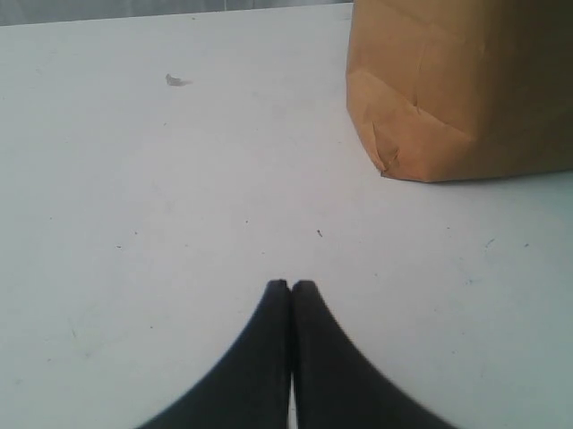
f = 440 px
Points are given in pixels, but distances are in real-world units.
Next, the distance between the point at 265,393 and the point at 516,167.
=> Looks like 34 cm.
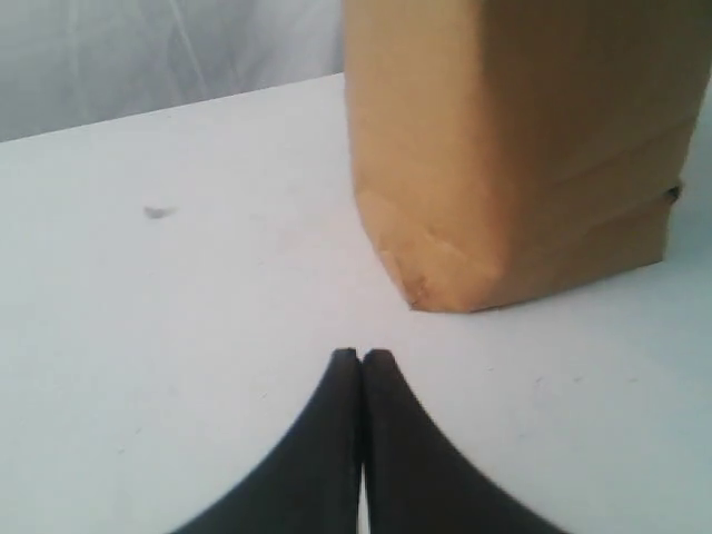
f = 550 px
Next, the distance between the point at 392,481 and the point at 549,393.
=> Looks like 31 cm.
